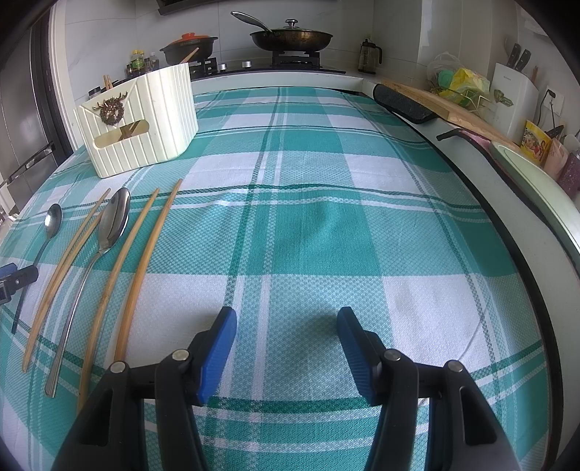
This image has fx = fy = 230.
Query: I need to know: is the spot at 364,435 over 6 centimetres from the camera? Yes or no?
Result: yes
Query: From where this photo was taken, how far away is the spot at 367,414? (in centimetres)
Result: ~8.1 centimetres
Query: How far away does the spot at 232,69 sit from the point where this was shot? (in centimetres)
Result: ~60.9 centimetres
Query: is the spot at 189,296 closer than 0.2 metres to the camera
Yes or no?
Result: yes
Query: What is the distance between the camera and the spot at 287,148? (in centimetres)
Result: ~26.5 centimetres
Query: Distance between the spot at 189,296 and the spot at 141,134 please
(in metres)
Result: ~0.227 metres
